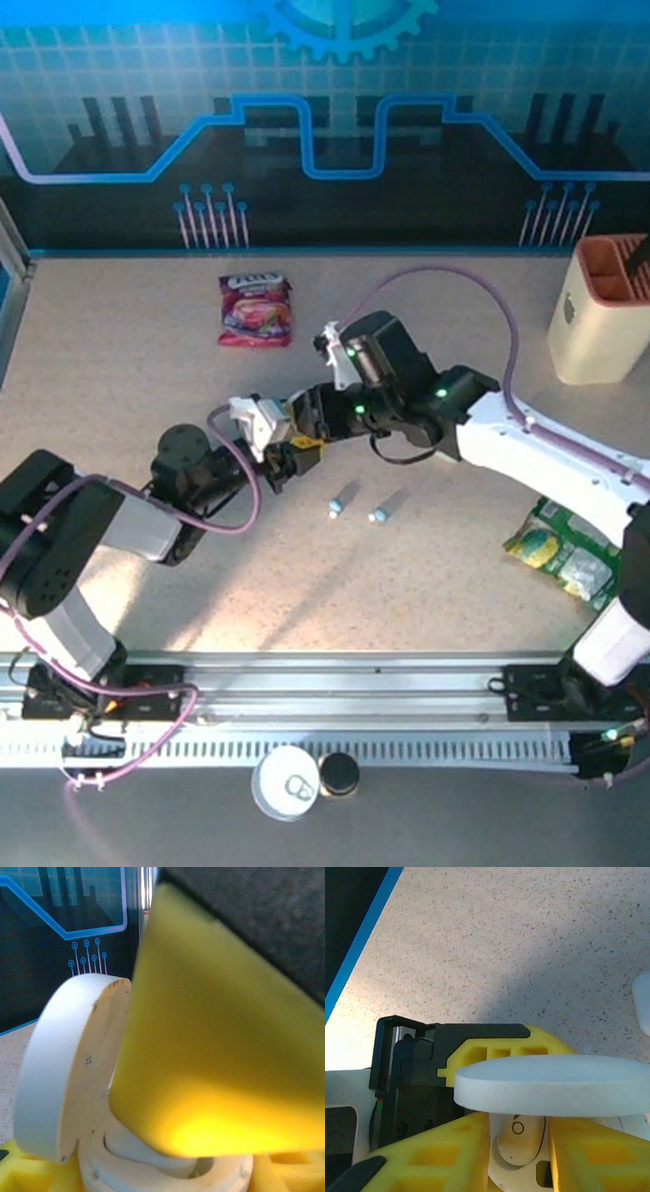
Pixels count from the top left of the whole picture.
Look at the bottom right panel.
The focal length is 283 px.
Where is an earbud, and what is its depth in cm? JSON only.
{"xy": [515, 1140], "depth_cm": 9.5}
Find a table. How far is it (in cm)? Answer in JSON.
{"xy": [535, 932], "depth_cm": 33.5}
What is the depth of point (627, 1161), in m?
0.066
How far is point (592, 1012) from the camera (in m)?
0.280
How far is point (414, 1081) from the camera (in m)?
0.115
